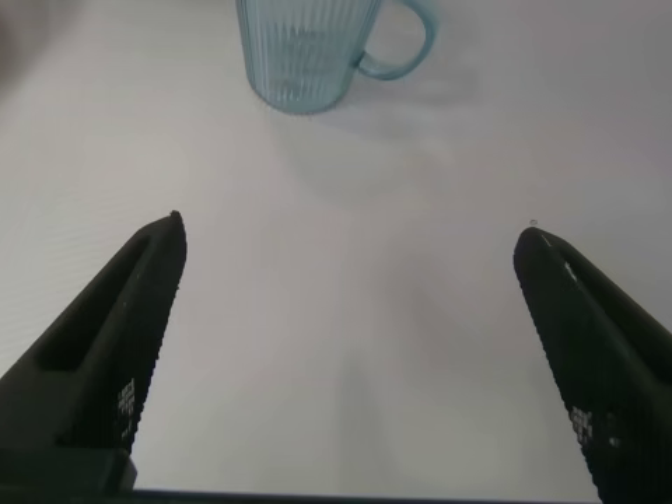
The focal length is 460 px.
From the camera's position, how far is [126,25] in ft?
0.96

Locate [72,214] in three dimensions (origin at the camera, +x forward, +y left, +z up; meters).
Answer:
(0.253, 0.152, 0.021)

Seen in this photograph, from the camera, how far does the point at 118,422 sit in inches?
3.20

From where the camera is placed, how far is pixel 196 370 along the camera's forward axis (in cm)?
24.1

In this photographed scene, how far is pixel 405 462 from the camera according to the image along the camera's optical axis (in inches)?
9.76

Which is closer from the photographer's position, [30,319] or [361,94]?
[30,319]

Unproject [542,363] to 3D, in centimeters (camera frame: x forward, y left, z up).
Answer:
(27.8, -12.4, -6.7)

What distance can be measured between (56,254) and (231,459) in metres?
0.15

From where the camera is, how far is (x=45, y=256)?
9.59 inches

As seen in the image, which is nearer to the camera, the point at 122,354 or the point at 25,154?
the point at 122,354

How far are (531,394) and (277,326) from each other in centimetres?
15.4

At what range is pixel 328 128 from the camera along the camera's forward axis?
0.30m

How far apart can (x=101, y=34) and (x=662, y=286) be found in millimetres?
403

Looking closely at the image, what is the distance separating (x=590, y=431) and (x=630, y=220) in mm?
277

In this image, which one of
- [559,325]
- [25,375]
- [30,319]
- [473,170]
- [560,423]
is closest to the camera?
[25,375]

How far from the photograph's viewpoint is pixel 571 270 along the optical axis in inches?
4.10

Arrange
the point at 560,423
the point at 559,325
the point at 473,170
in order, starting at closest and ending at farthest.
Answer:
the point at 559,325, the point at 560,423, the point at 473,170

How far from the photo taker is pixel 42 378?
71 mm

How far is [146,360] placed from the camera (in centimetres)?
9.5

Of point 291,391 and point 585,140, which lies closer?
point 291,391

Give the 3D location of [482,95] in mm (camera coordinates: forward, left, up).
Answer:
(327, -103, 110)

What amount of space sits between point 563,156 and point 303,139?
18.2 cm

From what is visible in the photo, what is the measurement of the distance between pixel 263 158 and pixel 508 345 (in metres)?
0.19
